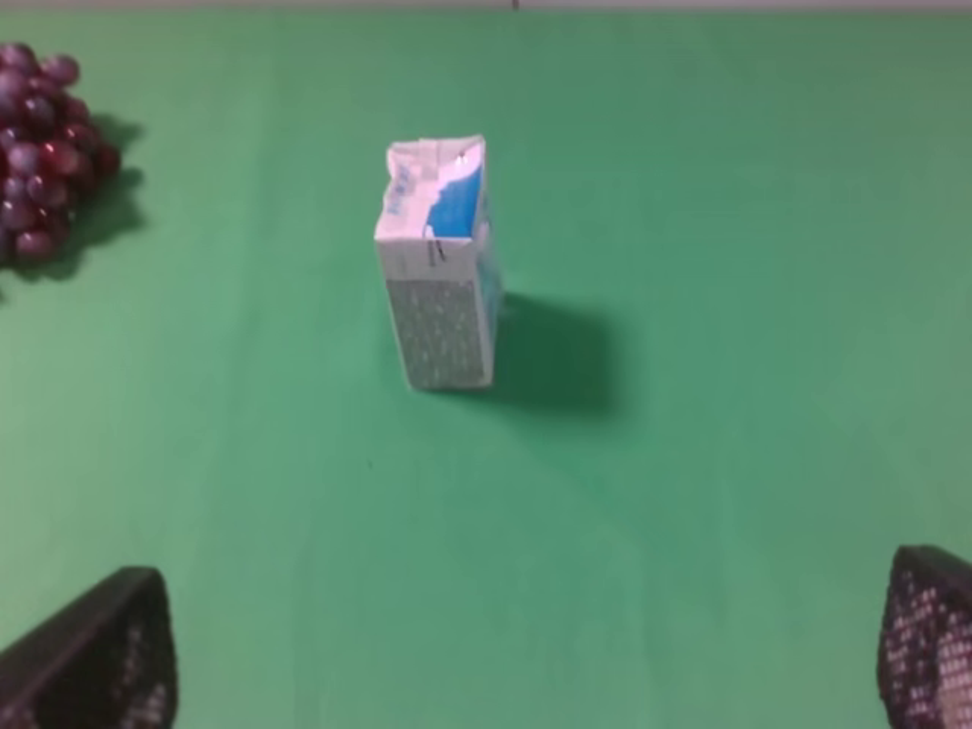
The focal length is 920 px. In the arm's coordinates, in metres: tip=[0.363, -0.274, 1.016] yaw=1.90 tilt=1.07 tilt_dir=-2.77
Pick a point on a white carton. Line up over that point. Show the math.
White carton: at (433, 234)
Going straight down, the gripper lands: below the image
Error right in the image ≈ -0.027 m
Error up in the image ≈ 0.223 m
Image right, in the arm's axes = (cos(yaw), sin(yaw)) = (cos(1.90), sin(1.90)) = (-0.323, 0.946)
Image up, in the arm's axes = (-sin(yaw), cos(yaw)) = (-0.946, -0.323)
Move = error right × image right + error up × image up = -0.027 × (-0.323, 0.946) + 0.223 × (-0.946, -0.323) = (-0.202, -0.098) m
Target = tip + move = (0.363, -0.274) + (-0.202, -0.098) = (0.161, -0.372) m
Length of the move = √((-0.202)² + (-0.098)²) = 0.225 m
Lined up before moving (within 0.02 m)? 0.225 ≥ 0.02, so no
